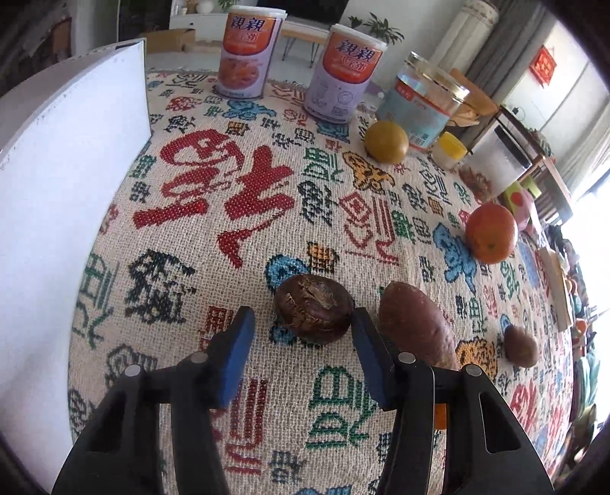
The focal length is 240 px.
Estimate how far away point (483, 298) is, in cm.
19.7
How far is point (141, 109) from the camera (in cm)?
13.3
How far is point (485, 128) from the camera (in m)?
1.501
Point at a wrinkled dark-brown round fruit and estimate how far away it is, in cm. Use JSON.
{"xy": [313, 309], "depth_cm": 11.9}
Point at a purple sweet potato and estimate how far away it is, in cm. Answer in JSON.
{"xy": [417, 328], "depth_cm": 12.0}
